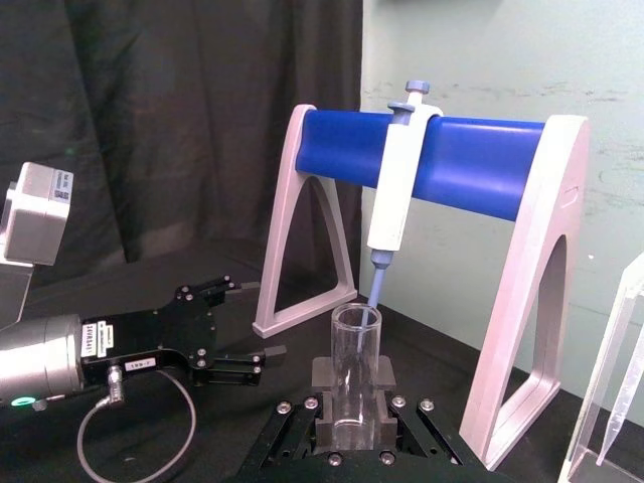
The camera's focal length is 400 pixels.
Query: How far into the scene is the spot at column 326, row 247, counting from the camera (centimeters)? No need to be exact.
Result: 91 cm
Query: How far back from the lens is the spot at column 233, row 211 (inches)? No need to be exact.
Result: 32 in
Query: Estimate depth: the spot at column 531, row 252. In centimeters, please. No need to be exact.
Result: 26 cm
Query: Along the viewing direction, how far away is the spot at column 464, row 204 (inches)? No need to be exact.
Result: 12 in
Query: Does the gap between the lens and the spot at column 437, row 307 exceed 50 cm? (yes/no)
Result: Yes
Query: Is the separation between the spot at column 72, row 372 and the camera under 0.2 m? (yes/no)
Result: No
